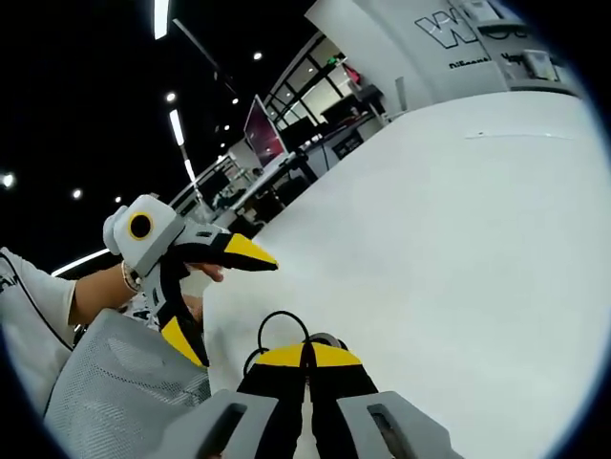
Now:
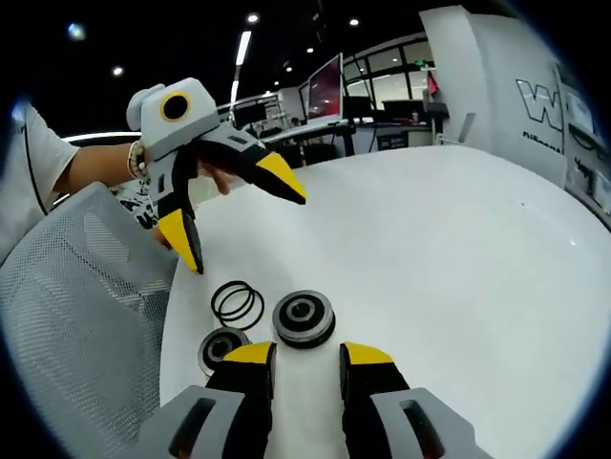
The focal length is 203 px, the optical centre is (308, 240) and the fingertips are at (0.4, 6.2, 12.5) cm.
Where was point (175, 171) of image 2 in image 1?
[162, 282]
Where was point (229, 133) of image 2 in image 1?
[195, 230]
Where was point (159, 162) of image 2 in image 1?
[148, 276]
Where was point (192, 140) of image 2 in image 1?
[168, 248]
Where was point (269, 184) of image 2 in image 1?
[243, 263]
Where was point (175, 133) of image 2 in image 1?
[150, 249]
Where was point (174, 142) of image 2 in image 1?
[153, 257]
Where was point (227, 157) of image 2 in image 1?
[202, 252]
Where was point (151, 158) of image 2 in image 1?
[140, 276]
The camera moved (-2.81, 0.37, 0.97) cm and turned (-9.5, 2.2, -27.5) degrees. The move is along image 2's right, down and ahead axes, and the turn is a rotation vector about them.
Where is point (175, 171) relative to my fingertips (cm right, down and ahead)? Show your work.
In image 1: (162, 282)
Lens distortion: too large to triangulate
Depth by eye: about 14.4 cm
Right of the camera: about -11.8 cm
Down from the camera: about -6.1 cm
From the fingertips = (right, down, depth) - fingertips = (-11.8, -6.1, 14.4) - (0.4, 6.2, 12.5) = (-12.2, -12.3, 1.9) cm
Between the fingers? no
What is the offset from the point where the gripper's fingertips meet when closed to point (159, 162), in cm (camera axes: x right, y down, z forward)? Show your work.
In image 1: (148, 276)
Lens distortion: too large to triangulate
Depth by eye: about 14.2 cm
Right of the camera: about -14.0 cm
Down from the camera: about -7.4 cm
From the fingertips = (right, down, depth) - fingertips = (-14.0, -7.4, 14.2) - (0.4, 6.2, 12.5) = (-14.4, -13.6, 1.7) cm
Between the fingers? no
